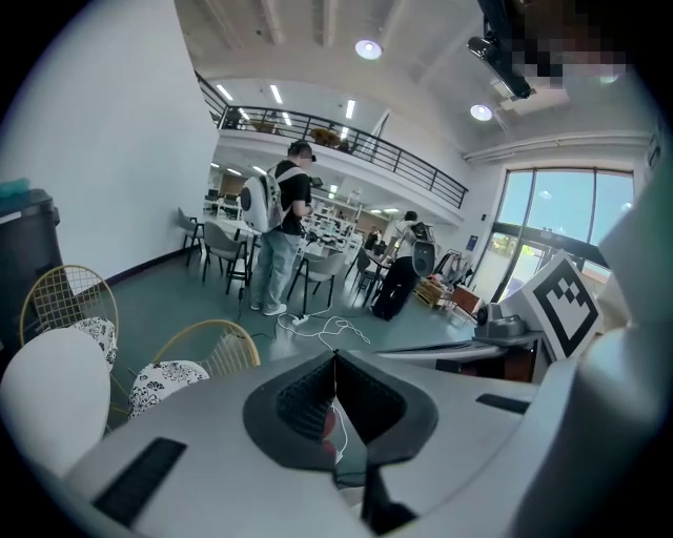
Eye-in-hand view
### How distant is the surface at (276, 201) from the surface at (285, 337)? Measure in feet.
Roughly 3.8 ft.

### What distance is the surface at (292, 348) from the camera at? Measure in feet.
Its depth is about 4.1 ft.

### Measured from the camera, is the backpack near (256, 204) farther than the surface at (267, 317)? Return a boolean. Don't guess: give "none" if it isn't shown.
false

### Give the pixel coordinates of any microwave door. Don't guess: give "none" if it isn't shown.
none

